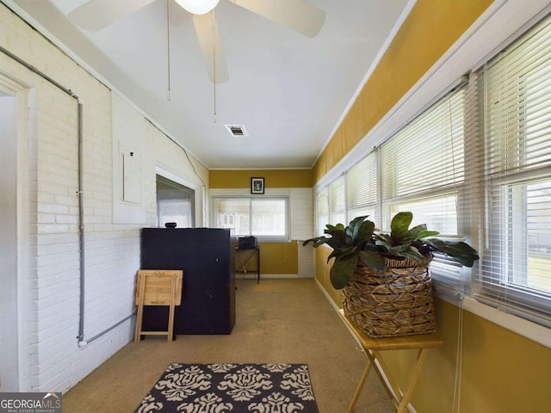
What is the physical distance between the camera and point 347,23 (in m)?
1.51

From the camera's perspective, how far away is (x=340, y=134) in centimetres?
300

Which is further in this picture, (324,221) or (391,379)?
(324,221)

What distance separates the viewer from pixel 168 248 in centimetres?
271

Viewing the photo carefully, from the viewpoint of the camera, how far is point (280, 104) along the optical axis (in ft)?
8.41

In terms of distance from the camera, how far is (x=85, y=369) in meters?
1.92

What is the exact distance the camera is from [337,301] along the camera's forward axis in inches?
126

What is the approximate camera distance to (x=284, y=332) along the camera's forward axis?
2674mm

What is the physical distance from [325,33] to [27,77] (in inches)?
76.9

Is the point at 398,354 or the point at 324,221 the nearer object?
the point at 398,354

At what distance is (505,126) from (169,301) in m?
2.97

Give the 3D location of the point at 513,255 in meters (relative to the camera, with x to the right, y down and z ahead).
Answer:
(0.88, 0.18, 0.88)

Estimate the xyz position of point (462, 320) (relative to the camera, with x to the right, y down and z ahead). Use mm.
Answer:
(836, 509, 1066)

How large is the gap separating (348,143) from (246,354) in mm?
2404

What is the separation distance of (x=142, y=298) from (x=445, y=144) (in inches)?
118

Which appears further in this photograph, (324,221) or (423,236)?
(324,221)

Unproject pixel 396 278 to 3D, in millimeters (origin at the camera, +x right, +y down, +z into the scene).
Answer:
(554, 329, 1095)

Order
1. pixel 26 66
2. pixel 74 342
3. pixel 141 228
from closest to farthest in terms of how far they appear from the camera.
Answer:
pixel 26 66 → pixel 74 342 → pixel 141 228

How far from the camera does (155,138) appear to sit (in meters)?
3.10

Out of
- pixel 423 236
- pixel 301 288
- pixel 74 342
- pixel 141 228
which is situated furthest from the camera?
pixel 301 288

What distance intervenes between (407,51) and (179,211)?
369 cm

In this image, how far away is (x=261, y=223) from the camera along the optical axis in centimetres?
557

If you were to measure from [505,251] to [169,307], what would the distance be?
2.84 m
